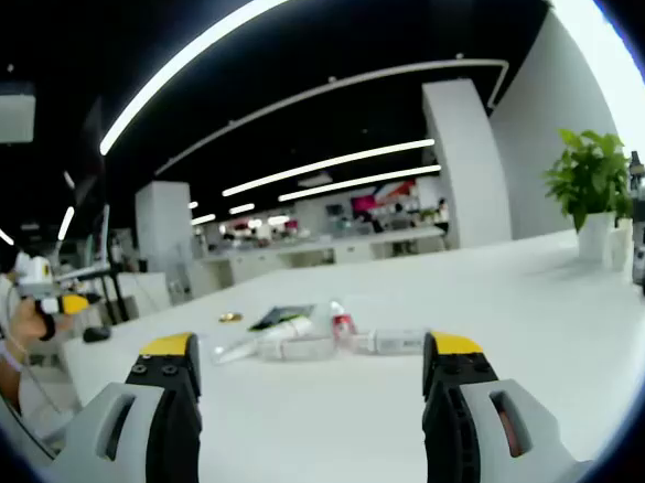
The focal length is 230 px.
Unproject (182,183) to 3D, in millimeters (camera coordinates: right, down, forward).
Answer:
(-3012, -1237, 4295)

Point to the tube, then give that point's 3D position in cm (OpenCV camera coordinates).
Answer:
(282, 346), at (-6.0, 16.3, 33.2)

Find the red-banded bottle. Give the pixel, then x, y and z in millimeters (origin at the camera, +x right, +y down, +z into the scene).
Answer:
[341,321], at (33, 138, 388)

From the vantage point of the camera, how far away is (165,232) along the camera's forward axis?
12.421 ft

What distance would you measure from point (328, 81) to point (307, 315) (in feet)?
9.170

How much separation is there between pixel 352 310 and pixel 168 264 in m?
4.301

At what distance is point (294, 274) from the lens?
1.161 m

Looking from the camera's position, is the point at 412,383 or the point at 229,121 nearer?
the point at 412,383

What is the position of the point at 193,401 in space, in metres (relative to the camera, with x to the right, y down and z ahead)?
(-0.047, 0.061, 0.062)

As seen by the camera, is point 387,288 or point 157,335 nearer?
point 157,335

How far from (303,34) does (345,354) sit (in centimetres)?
253.2

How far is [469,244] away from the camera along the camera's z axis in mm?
2268

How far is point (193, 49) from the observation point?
1175 mm

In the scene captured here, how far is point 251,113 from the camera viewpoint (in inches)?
109.86

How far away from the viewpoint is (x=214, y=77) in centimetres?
198.7

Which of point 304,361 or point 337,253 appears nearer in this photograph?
point 304,361

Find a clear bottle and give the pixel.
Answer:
(390, 342)

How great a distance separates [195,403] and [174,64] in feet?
7.606

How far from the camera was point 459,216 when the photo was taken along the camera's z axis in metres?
2.310

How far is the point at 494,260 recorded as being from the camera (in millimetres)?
667
